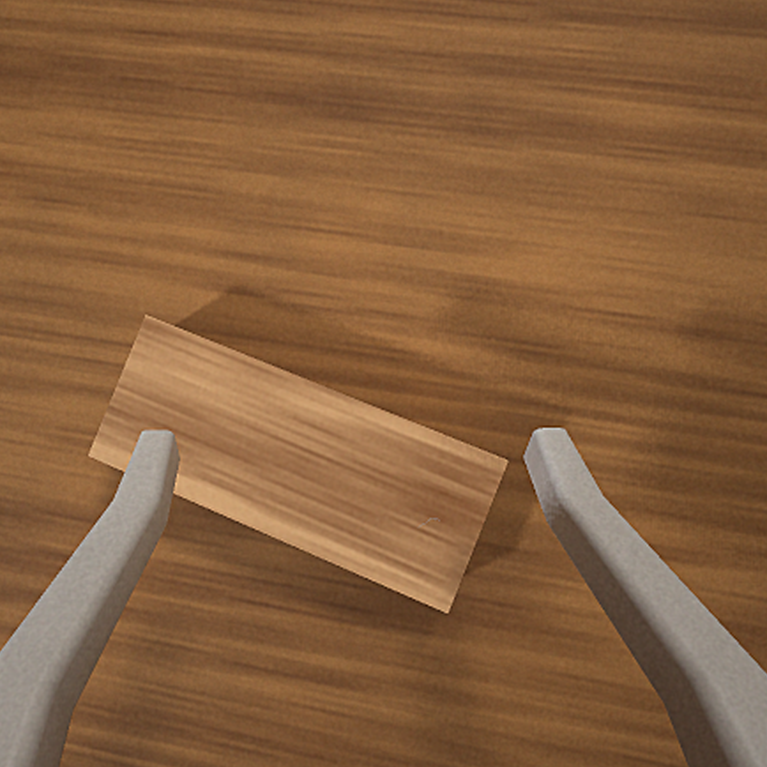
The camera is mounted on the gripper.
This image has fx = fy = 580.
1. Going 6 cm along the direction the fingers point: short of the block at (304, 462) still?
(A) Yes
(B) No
B
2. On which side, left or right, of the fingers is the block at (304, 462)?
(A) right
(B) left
B
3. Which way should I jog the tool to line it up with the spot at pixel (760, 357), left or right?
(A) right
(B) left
A
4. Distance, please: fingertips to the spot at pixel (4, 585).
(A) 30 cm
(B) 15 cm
B
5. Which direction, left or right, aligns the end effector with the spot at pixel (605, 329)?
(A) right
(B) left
A
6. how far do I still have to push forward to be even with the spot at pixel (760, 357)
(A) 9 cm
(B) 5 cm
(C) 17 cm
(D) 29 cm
B
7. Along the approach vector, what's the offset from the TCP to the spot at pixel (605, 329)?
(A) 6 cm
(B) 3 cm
A
